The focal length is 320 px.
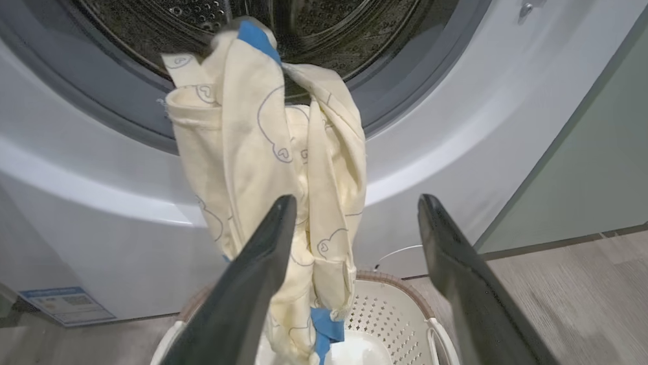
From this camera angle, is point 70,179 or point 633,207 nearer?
point 70,179

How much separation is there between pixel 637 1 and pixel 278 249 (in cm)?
32.0

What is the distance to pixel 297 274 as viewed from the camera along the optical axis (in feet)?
1.083

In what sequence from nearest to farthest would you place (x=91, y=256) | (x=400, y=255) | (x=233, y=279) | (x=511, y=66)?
(x=233, y=279) < (x=511, y=66) < (x=91, y=256) < (x=400, y=255)

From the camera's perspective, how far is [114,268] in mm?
378

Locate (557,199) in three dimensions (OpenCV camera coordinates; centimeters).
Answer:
(33.2, 2.6, 42.0)

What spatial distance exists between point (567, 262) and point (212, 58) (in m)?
0.752

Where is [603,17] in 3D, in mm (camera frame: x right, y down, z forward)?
(216, -127, 209)

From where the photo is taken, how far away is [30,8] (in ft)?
0.628

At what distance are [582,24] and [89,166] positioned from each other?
0.419m

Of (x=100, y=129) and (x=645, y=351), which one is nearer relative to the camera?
(x=100, y=129)

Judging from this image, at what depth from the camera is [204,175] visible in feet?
0.907

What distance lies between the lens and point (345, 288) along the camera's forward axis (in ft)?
1.078

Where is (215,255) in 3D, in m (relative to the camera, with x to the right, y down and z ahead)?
(-0.125, 0.085, 0.389)

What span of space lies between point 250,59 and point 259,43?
0.066 feet

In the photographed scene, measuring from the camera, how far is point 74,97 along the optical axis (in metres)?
0.236

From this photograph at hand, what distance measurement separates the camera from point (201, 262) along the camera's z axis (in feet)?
1.296

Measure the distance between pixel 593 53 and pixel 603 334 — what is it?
55.0 cm

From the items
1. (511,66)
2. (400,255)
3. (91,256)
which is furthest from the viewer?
(400,255)

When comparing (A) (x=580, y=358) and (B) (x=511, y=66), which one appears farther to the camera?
(A) (x=580, y=358)

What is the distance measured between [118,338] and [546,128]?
645 millimetres

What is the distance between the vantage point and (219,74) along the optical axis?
29.3 centimetres

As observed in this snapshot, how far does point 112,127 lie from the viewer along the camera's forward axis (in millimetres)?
260
